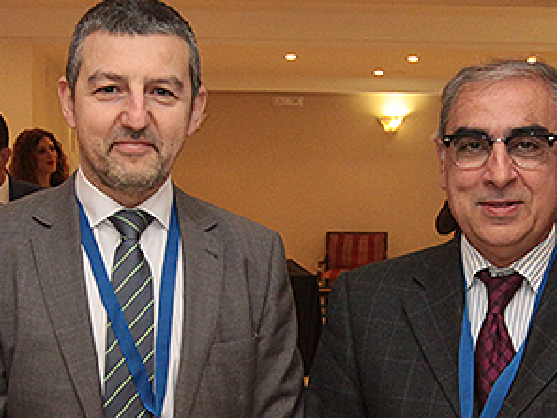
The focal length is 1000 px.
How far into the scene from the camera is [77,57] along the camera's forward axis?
1.76 m

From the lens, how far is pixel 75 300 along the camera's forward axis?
1.69 metres

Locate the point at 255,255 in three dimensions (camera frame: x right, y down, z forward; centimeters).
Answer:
(-4, 9, 183)

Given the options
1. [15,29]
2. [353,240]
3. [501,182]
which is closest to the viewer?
[501,182]

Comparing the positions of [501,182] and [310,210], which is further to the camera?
[310,210]

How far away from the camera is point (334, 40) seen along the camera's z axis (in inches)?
353

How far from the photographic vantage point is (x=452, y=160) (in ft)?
5.91

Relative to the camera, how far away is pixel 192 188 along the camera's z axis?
14.7 metres

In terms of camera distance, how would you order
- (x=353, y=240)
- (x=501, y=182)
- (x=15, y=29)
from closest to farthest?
(x=501, y=182)
(x=15, y=29)
(x=353, y=240)

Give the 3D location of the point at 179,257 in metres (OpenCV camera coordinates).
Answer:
(-0.18, 0.09, 1.79)

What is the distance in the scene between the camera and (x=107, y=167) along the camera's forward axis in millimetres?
1704

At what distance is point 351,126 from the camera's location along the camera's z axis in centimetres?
1495

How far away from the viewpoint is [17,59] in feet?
26.9

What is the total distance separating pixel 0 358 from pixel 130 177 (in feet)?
1.23

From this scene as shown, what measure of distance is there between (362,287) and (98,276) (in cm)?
50

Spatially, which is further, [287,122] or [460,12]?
[287,122]

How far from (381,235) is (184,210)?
13110mm

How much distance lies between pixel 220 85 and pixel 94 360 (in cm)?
1172

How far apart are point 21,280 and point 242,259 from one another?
1.27 ft

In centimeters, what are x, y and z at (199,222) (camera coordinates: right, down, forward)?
(-14, 2, 182)

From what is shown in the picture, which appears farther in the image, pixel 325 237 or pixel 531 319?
pixel 325 237

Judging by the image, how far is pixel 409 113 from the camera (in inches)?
586

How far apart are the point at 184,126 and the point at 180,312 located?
326 millimetres
